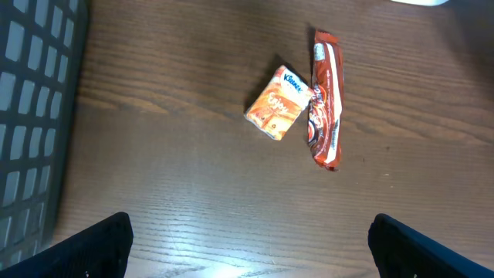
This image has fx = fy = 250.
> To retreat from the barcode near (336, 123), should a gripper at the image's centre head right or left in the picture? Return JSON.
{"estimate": "left"}
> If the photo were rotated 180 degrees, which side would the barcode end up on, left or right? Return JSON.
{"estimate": "left"}
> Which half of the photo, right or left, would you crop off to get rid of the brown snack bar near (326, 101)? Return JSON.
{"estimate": "right"}
